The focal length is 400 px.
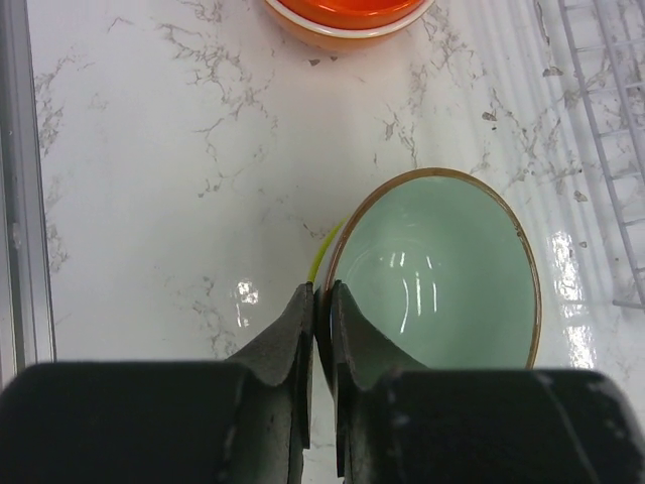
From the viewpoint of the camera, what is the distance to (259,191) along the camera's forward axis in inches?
9.79

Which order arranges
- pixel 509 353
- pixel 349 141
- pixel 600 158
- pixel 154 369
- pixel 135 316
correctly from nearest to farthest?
pixel 154 369 < pixel 509 353 < pixel 135 316 < pixel 349 141 < pixel 600 158

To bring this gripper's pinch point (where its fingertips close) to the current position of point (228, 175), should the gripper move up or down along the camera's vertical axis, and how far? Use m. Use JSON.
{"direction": "up", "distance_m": 0.061}

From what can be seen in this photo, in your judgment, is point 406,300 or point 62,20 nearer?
point 406,300

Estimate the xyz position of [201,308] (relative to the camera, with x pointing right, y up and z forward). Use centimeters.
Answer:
(-7.7, -3.9, 23.8)

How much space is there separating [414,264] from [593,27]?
247 millimetres

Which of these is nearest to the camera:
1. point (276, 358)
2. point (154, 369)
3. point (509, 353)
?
point (154, 369)

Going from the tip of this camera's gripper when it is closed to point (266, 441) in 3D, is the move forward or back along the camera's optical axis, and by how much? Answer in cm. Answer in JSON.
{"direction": "back", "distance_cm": 10.2}

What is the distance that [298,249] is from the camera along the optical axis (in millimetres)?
248

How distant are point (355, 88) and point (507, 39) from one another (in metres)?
0.119

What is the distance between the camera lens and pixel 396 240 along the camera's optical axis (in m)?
0.190

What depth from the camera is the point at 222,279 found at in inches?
9.49

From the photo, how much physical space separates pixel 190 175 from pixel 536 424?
243mm

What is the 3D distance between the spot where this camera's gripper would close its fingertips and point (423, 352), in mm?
77

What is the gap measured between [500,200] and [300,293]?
10.7cm

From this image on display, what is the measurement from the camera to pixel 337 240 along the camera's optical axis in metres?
0.145

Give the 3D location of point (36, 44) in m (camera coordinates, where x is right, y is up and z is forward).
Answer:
(-0.179, 0.122, 0.241)

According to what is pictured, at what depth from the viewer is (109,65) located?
0.802ft

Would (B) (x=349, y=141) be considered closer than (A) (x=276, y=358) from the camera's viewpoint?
No

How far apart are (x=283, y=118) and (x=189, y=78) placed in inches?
2.54

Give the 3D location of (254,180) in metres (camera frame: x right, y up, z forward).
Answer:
(-0.046, 0.039, 0.249)

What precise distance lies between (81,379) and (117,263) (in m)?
0.227

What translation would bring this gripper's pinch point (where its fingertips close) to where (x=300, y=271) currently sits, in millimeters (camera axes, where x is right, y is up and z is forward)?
(-15, 1, 98)

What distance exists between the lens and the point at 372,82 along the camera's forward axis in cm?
26.4

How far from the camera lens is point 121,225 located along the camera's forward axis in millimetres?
237

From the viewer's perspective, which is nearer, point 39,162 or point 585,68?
point 39,162

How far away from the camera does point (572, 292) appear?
0.268 m
